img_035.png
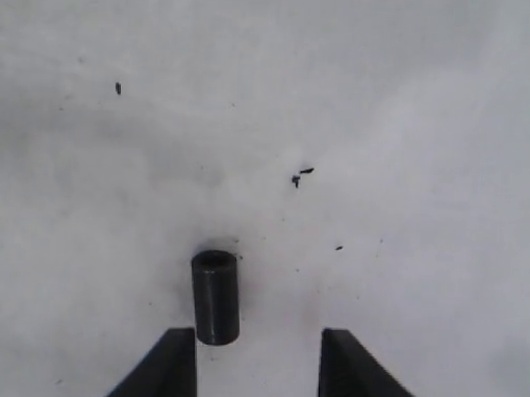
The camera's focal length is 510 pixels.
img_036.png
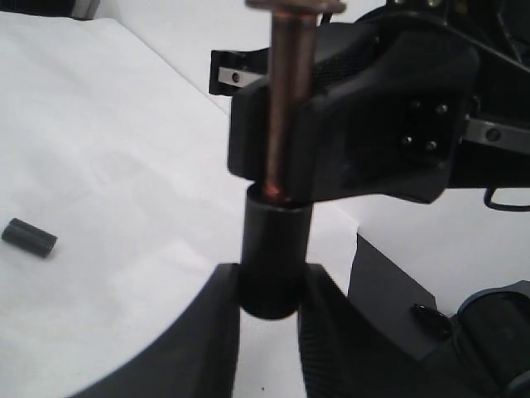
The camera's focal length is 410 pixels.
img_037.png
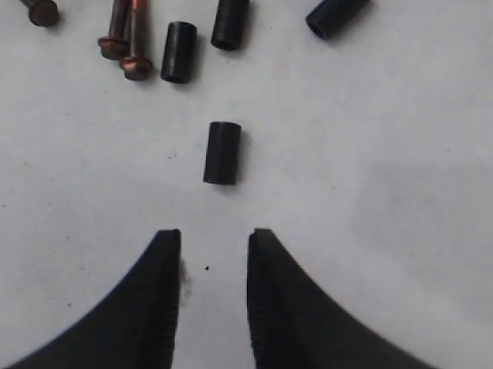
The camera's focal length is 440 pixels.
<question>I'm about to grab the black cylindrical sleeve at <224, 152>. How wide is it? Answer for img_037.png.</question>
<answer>1.8 centimeters.</answer>
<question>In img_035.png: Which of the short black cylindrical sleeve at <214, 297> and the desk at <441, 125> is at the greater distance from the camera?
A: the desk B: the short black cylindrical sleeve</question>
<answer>A: the desk</answer>
